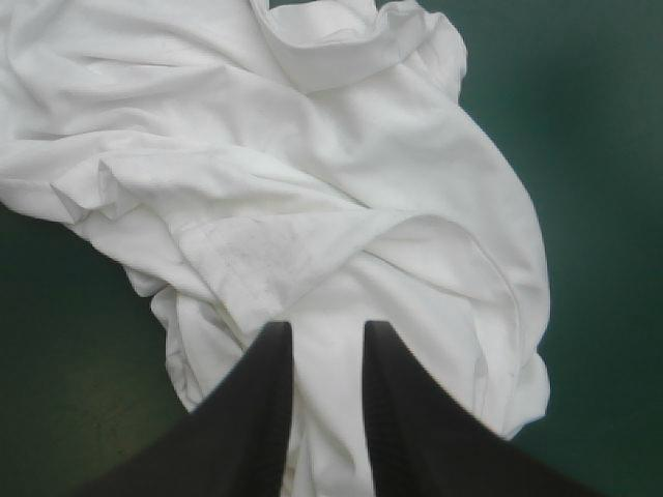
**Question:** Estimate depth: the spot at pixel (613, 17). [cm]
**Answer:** 30.6

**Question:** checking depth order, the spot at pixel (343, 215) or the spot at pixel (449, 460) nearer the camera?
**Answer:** spot at pixel (449, 460)

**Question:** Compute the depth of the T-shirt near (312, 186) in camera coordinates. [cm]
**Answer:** 28.7

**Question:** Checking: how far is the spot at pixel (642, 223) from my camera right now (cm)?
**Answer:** 30.1

